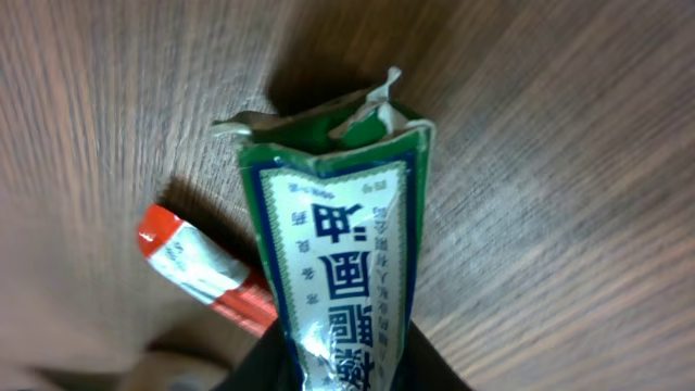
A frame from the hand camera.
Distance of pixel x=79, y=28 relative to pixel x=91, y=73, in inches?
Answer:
0.4 in
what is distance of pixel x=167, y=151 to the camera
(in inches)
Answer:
That's 3.7 in.
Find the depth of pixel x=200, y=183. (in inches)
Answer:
Around 3.9 in.
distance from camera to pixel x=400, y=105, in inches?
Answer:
Roughly 2.8 in from the viewpoint.
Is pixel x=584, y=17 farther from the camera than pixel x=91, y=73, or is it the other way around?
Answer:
My answer is pixel x=91, y=73.
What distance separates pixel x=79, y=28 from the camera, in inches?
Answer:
Estimated at 3.0 in.
